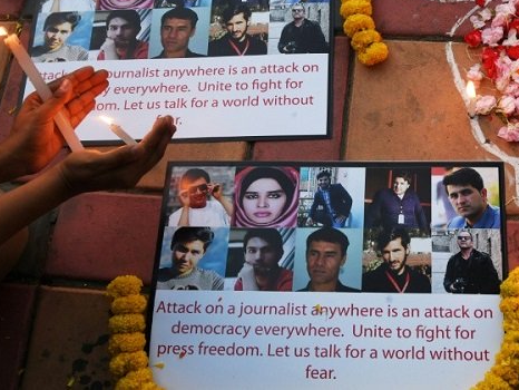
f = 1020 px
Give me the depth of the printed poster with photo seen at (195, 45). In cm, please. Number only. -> 173.6
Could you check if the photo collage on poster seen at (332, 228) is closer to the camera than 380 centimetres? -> Yes.
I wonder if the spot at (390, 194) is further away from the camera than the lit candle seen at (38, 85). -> Yes.
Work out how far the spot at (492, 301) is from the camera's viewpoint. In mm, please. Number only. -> 1524
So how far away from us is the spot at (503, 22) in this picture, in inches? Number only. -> 66.5
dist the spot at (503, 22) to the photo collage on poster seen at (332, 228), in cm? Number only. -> 45.0
